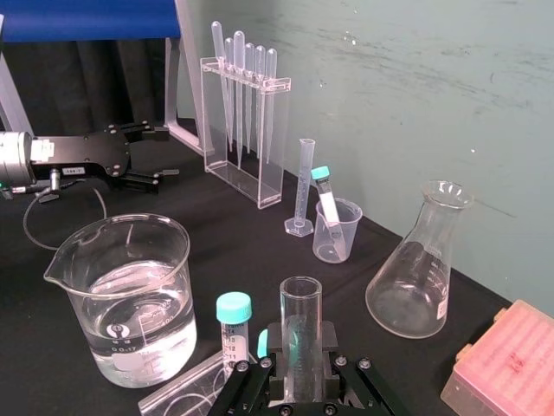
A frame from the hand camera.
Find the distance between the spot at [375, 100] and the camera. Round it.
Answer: approx. 74 cm
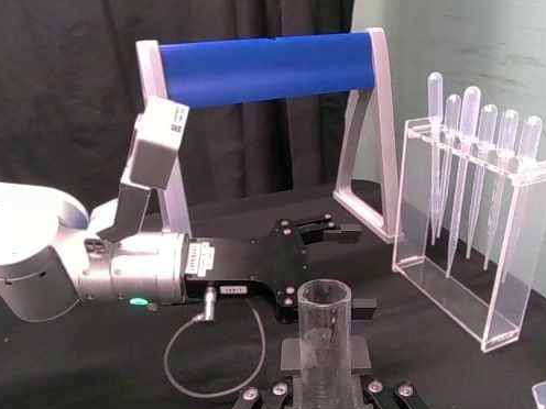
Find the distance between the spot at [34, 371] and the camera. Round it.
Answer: approx. 42 cm
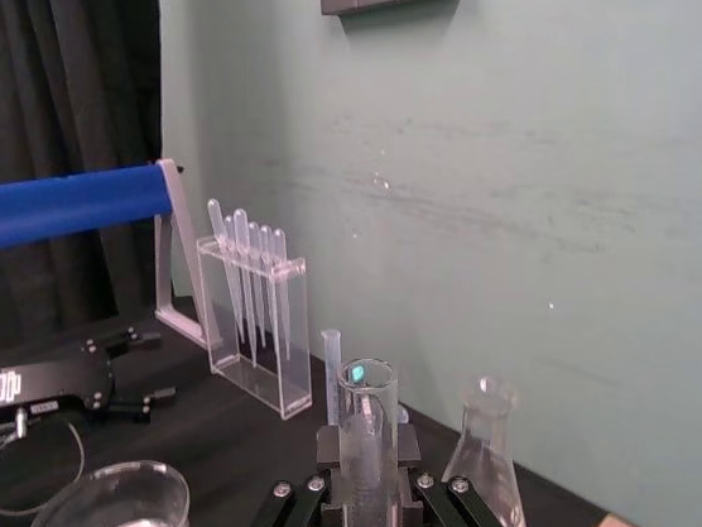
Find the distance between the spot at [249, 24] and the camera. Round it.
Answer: approx. 104 cm
